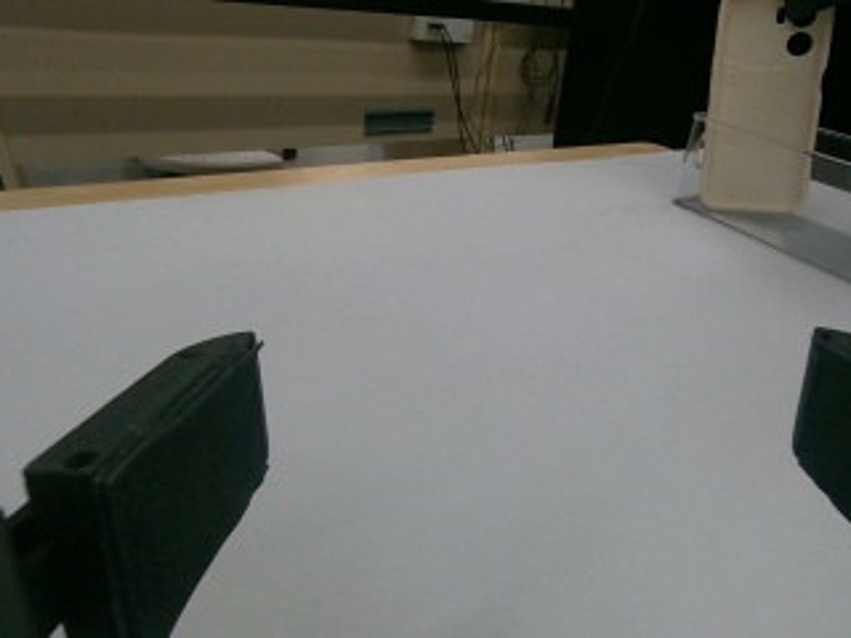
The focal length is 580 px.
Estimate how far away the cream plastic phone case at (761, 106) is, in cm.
43.1
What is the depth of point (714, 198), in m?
0.467
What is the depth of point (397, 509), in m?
0.186
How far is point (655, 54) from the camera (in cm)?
130.3
